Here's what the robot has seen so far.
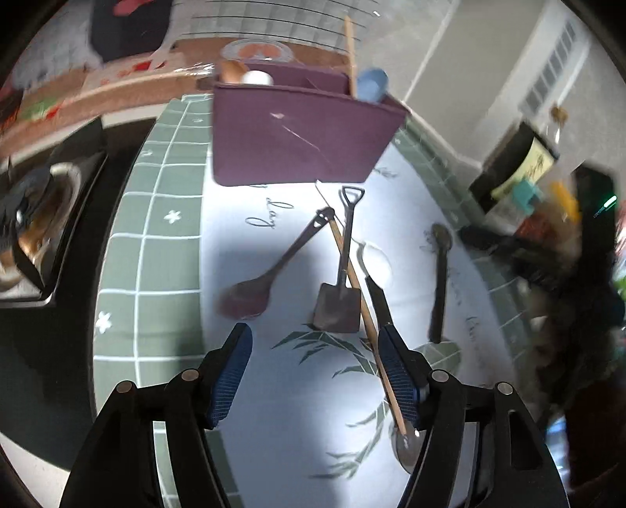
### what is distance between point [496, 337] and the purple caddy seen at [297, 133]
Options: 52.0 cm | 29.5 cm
29.5 cm

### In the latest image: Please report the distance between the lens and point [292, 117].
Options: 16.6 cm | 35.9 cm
16.6 cm

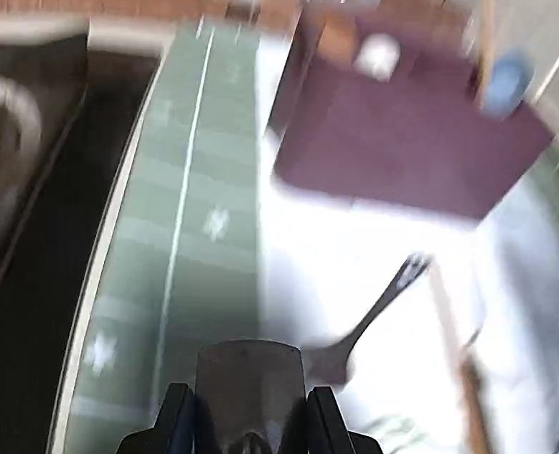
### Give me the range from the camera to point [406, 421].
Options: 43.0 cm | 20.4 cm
20.4 cm

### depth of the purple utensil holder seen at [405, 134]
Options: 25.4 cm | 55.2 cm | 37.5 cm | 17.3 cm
25.4 cm

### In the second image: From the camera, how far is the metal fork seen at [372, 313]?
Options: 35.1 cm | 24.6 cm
24.6 cm

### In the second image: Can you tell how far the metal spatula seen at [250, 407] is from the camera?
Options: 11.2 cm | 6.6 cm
11.2 cm

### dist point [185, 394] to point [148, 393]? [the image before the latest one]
1.8 cm.

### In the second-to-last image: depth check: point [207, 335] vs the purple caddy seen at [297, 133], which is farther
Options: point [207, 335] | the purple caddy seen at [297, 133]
the purple caddy seen at [297, 133]

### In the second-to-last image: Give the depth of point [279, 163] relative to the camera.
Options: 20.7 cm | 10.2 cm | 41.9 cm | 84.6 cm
20.7 cm

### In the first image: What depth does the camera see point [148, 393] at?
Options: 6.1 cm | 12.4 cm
6.1 cm

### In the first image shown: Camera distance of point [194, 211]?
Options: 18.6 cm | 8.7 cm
18.6 cm

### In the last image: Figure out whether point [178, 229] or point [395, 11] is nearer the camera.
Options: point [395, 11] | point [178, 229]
point [178, 229]

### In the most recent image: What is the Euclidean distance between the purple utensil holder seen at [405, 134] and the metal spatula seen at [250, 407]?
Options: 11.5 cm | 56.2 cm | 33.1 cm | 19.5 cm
19.5 cm

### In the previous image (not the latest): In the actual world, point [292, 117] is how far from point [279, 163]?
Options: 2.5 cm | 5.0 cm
5.0 cm

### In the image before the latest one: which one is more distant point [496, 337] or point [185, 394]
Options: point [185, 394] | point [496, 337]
point [496, 337]

